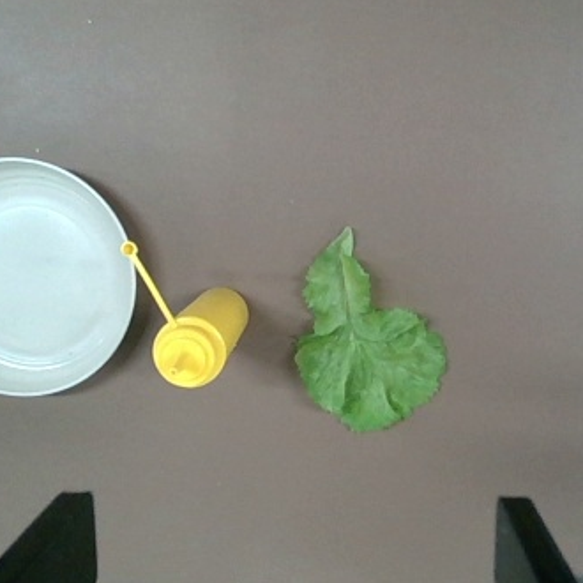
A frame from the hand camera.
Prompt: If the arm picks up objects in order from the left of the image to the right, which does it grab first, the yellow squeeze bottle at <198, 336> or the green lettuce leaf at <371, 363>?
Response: the yellow squeeze bottle

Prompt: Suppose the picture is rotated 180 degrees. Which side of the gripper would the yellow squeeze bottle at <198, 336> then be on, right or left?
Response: right

